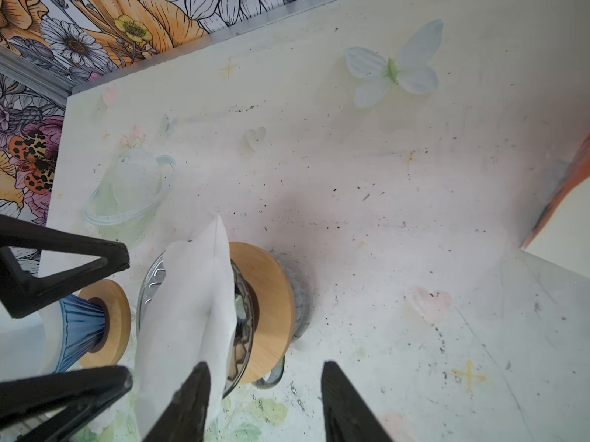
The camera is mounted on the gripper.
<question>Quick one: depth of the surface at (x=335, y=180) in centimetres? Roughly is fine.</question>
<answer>32 centimeters from the camera.</answer>
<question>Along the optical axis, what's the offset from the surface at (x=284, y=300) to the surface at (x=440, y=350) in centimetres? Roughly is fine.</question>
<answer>The gap is 5 centimeters.</answer>
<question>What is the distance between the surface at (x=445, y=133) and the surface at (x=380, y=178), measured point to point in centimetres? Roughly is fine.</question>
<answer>I get 7 centimeters.</answer>
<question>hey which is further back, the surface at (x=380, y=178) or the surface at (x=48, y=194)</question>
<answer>The surface at (x=48, y=194) is the farther one.</answer>
